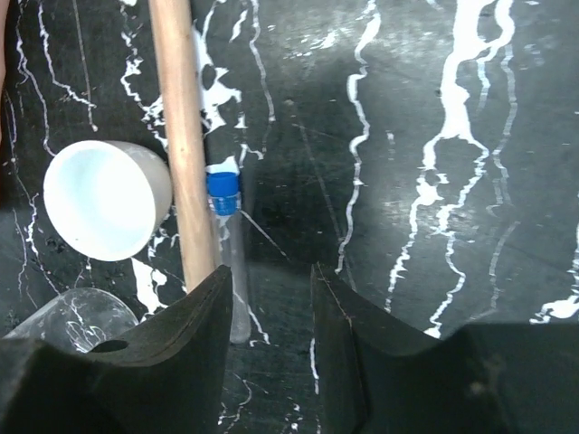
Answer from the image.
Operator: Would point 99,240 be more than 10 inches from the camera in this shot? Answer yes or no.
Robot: No.
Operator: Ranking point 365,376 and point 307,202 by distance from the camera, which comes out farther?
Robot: point 307,202
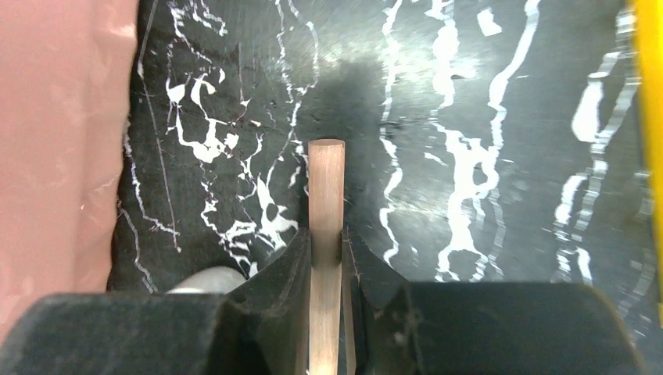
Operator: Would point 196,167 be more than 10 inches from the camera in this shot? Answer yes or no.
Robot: No.
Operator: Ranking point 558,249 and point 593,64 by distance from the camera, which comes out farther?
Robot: point 558,249
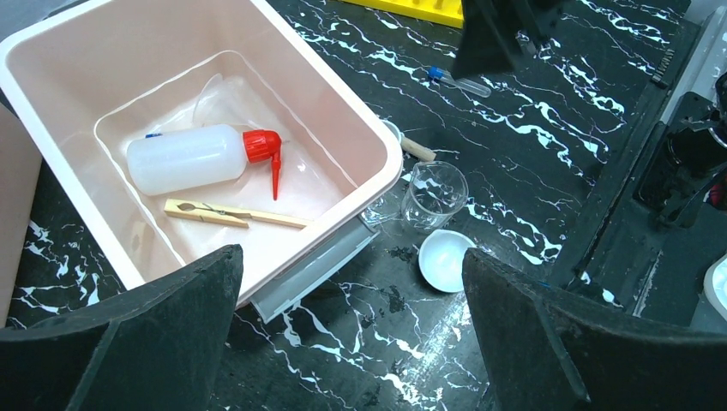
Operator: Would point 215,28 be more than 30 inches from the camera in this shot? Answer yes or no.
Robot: No.
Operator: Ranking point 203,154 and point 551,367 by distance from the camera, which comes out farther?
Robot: point 203,154
